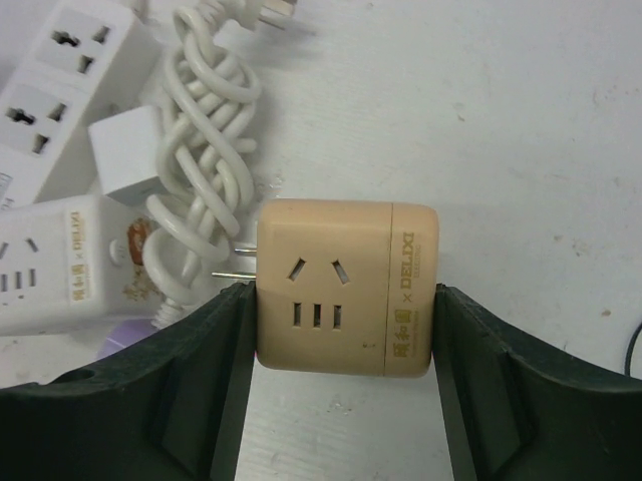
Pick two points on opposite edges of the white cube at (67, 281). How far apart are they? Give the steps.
True size ≈ 5.8 cm
Opposite edges: (60, 198), (71, 329)
Size in the image = √((71 - 60)² + (329 - 198)²) = 131 px
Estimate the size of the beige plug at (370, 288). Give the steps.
True size ≈ 5.5 cm
Opposite edges: (256, 284), (434, 291)
Size in the image = √((434 - 256)² + (291 - 284)²) = 178 px
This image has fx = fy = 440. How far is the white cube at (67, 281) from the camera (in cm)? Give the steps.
Depth = focal length × true size / size in the image = 440 × 5.8 / 131 = 19.5 cm
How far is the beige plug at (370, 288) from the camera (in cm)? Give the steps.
Depth = focal length × true size / size in the image = 440 × 5.5 / 178 = 13.6 cm
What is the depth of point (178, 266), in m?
0.209
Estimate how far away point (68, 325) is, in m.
0.189
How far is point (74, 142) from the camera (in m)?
0.230
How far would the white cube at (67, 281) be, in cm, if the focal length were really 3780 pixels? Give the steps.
Depth = focal length × true size / size in the image = 3780 × 5.8 / 131 = 167.4 cm
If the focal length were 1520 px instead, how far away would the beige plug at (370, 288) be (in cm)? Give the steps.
Depth = focal length × true size / size in the image = 1520 × 5.5 / 178 = 47.0 cm
